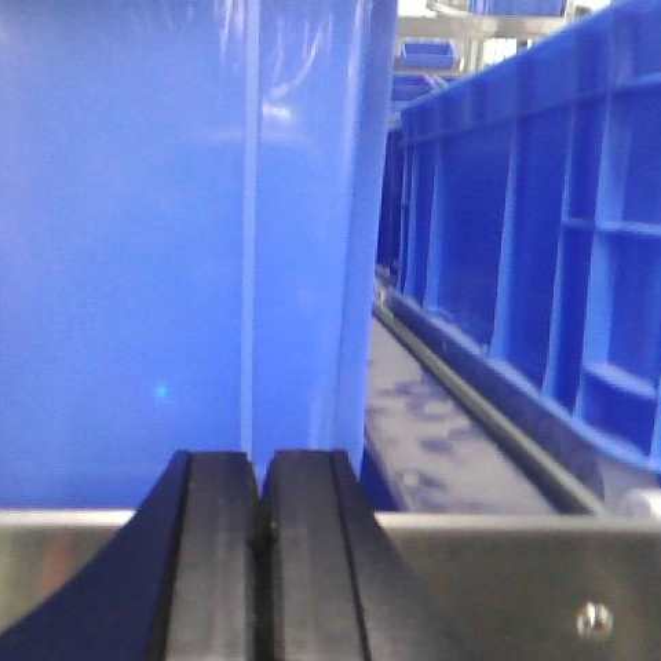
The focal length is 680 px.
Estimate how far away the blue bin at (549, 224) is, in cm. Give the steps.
True size ~ 17.3 cm
Opposite edges: (549, 39), (549, 449)
Size in pixels = 449 - 39 = 410 px
Distance from the camera = focal length * true size / size in pixels = 680 * 17.3 / 410 = 28.7 cm
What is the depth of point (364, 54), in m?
0.188
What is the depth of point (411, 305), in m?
0.510
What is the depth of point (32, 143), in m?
0.185
